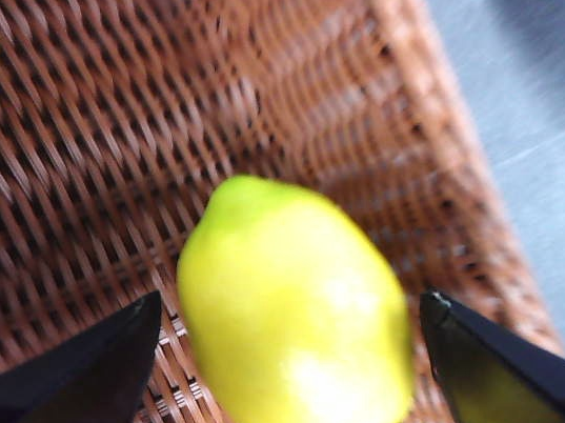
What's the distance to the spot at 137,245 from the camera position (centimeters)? 14.8 cm
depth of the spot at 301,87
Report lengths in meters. 0.148 m
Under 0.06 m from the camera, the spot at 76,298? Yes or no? no
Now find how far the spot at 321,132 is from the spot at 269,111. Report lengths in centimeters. 2.2 cm
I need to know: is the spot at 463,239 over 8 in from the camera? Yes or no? no
